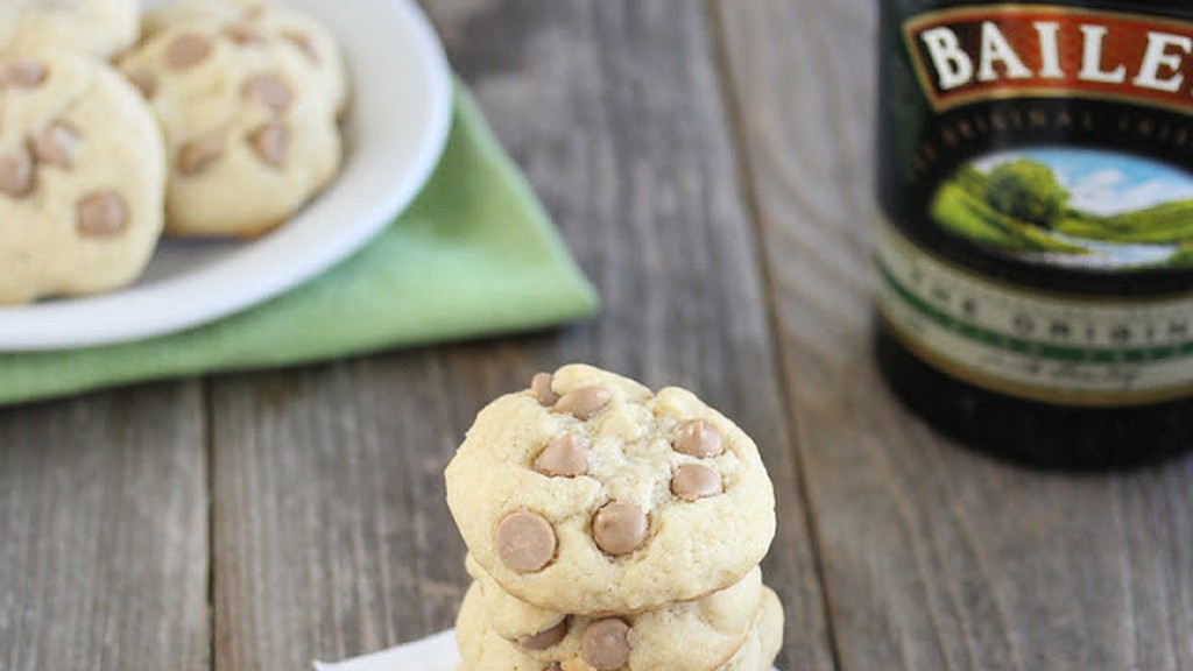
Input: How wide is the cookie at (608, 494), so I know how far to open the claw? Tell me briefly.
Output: Looks like 5.3 cm.
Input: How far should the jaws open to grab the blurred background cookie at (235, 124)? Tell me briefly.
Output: Approximately 4.9 cm.
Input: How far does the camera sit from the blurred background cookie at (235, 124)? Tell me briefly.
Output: I'd say 56.3 cm.
